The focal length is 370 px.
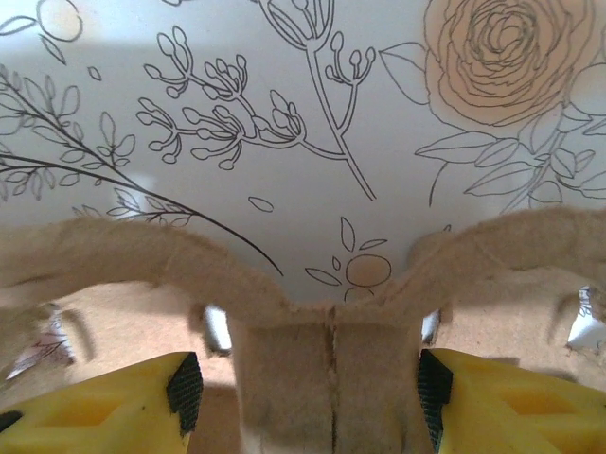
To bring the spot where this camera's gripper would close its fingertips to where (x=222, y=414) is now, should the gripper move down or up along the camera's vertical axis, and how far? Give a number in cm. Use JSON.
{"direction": "down", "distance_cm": 2.5}

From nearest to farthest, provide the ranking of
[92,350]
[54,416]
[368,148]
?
[54,416] < [368,148] < [92,350]

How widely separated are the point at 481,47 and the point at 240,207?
0.222 feet

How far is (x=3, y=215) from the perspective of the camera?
0.096 metres

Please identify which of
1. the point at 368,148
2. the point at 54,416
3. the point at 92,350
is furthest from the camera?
the point at 92,350

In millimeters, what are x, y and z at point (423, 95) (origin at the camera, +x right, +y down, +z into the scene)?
(27, -31, 85)

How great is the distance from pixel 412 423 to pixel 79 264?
8.1cm

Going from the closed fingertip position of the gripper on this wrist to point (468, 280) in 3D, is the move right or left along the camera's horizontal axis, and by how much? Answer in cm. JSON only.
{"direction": "right", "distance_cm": 3.1}

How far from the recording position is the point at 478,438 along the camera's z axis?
0.212ft

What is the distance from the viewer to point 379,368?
3.10 inches

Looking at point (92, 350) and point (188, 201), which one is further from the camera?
point (92, 350)

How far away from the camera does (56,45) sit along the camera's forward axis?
0.080 metres

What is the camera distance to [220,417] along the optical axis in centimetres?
11.8

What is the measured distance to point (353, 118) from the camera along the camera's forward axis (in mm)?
87

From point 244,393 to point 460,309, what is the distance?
6.5 cm

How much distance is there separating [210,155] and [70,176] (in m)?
0.036

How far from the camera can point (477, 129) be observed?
89mm

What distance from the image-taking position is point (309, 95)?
0.085m

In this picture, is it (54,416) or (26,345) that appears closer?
(54,416)

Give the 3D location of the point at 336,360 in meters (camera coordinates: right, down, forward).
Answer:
(0.007, 0.028, 0.078)

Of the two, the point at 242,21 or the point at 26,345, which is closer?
the point at 242,21

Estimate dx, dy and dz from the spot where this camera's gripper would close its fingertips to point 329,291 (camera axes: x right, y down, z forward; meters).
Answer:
(0.006, -0.017, 0.014)

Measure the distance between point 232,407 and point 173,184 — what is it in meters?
0.074

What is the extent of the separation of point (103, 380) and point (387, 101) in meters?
0.086

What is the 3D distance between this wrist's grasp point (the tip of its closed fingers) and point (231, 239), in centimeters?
3.9

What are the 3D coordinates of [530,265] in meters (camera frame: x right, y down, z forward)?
(0.045, 0.008, 0.074)

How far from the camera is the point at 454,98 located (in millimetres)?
86
